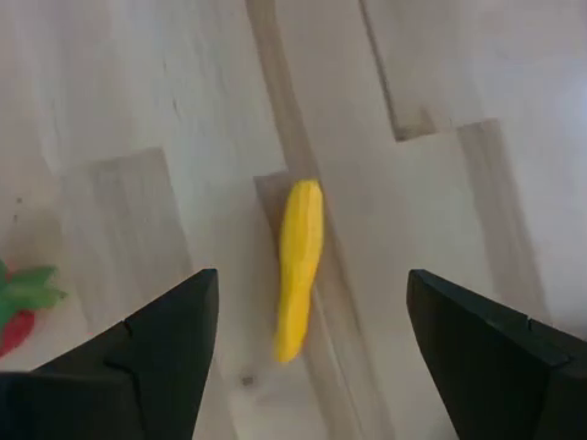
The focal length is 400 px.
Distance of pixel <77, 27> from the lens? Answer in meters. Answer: 0.148
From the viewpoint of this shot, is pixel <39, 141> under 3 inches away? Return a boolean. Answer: false
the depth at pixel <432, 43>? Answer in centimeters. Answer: 16.1
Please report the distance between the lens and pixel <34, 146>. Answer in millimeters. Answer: 152
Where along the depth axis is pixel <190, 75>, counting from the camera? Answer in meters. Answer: 0.153
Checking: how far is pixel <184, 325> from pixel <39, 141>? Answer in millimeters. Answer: 120
